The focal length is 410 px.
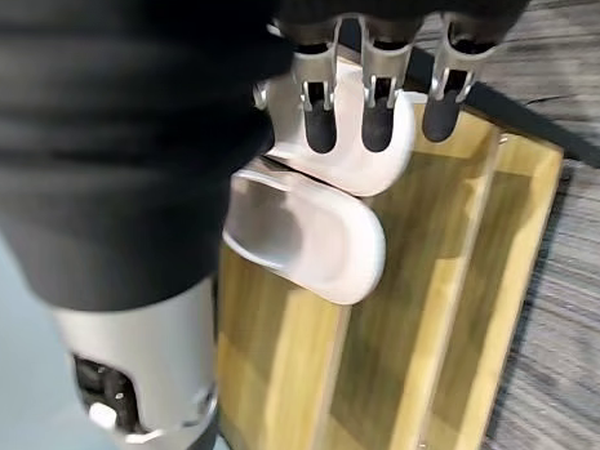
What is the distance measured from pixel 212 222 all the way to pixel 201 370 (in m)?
0.03

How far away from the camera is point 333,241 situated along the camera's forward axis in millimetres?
304

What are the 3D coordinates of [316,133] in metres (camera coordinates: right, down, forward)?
(0.007, -0.039, 0.174)

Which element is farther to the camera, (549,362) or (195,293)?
(549,362)

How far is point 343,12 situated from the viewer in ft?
0.25

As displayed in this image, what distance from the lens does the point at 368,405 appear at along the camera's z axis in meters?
0.50

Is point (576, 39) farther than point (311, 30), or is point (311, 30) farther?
point (576, 39)

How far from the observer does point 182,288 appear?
6.2 centimetres

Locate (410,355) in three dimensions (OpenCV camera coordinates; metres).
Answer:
(0.127, 0.150, 0.461)

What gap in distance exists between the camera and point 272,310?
0.41 meters

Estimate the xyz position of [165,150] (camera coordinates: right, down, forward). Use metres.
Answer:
(-0.017, -0.009, 0.050)

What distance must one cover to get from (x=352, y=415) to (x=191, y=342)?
50.9cm

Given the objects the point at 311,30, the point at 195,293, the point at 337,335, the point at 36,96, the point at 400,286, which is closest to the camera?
the point at 36,96

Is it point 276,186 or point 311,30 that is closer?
point 311,30

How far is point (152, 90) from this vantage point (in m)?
0.05

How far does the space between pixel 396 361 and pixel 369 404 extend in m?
0.07

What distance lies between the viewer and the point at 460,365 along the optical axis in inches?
22.96

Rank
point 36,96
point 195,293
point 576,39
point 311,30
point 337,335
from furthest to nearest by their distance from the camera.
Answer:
point 576,39 → point 337,335 → point 311,30 → point 195,293 → point 36,96

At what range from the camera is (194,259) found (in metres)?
0.06

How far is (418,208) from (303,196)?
18.3cm

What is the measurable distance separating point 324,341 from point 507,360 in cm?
42.2

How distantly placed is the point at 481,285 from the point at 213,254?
57.2cm

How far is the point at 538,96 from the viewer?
0.61 meters
